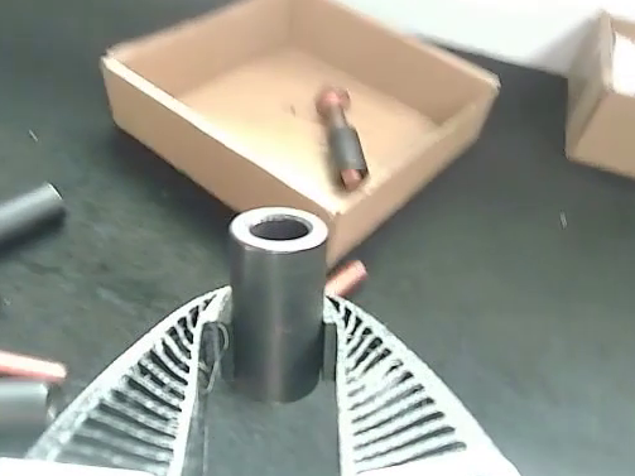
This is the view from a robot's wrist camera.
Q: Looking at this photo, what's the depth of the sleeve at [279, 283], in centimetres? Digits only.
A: 11.6
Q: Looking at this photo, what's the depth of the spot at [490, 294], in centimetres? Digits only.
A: 27.0
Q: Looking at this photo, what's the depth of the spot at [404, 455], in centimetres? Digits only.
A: 8.6
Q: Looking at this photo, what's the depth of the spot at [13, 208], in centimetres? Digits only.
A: 25.3
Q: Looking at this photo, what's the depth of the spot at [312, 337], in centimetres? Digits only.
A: 12.6
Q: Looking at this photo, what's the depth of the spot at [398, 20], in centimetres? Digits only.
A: 45.3
